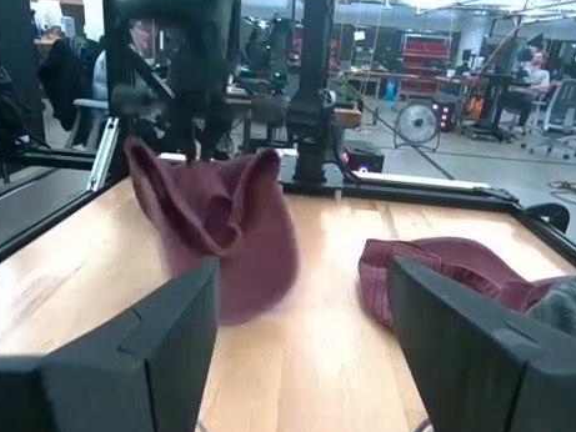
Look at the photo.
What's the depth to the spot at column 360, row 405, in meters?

0.307 m.

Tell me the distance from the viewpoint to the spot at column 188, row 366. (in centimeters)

7.7 cm.

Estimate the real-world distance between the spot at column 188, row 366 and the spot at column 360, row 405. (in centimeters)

26.6 cm.

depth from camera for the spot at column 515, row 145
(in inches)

178.7 in.

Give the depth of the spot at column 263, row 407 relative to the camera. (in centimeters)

29.3 cm.

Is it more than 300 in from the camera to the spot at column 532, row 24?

No.

